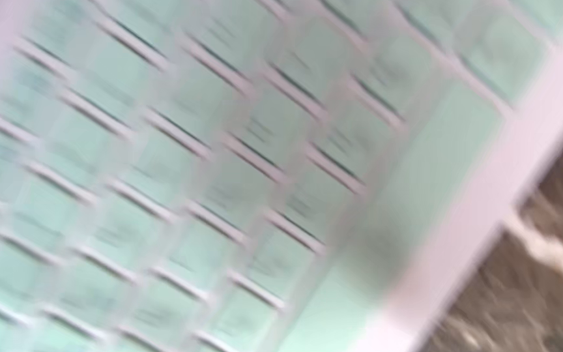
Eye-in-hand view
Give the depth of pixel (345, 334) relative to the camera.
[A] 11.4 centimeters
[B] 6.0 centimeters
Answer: A
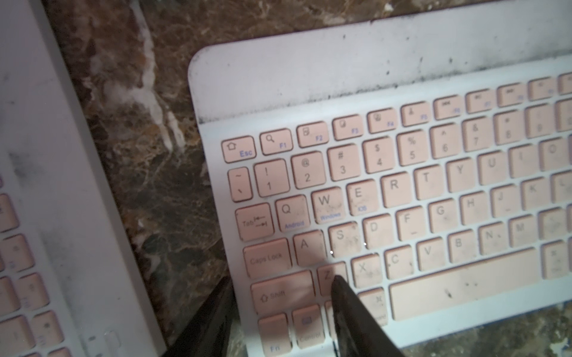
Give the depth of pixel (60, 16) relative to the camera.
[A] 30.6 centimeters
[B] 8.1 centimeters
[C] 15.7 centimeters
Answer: B
